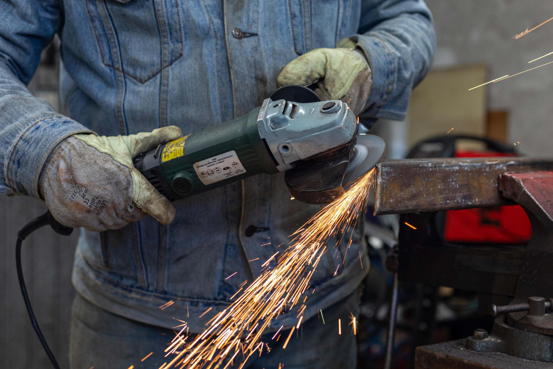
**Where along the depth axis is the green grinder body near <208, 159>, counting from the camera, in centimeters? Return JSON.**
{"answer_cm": 64}

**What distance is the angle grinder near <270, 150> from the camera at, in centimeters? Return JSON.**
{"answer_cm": 62}

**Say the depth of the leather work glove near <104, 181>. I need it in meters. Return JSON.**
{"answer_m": 0.64}

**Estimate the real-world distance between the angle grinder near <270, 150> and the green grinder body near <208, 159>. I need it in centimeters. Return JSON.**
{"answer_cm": 7}

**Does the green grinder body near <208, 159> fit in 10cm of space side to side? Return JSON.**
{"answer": true}

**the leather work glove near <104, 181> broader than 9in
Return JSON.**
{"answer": false}

